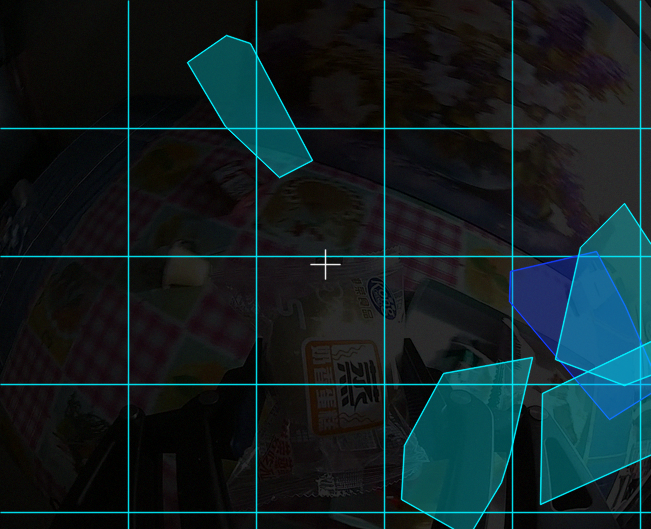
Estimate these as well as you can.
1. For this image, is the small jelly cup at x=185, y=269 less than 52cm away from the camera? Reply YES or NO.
YES
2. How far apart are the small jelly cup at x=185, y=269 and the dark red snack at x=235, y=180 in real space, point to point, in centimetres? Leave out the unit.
12.5
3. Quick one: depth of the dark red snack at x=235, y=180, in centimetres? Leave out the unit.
30.0
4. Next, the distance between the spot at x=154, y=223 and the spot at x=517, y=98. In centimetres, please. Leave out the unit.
44.9
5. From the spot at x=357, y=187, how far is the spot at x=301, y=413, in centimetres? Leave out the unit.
30.9
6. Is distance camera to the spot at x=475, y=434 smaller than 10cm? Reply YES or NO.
YES
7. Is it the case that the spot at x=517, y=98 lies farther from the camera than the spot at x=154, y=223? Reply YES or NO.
NO
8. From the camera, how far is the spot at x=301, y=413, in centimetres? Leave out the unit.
7.6
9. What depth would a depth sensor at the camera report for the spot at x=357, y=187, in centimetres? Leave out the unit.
34.6
